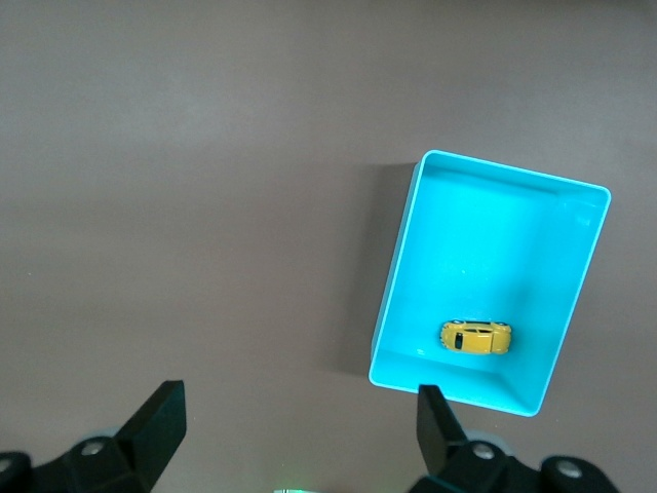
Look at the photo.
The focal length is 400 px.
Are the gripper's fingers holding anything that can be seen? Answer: No, nothing visible.
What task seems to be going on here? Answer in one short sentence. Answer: The robot seems to be putting a toy car into a container or taking it out.
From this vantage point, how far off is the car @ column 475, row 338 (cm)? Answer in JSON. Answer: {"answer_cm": 59.1}
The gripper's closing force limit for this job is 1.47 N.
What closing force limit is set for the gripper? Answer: 1.47 N
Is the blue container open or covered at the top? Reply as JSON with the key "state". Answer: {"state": "open"}
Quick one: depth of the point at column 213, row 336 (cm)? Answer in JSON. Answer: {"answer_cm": 64.4}
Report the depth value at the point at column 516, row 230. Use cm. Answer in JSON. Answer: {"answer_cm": 59.6}
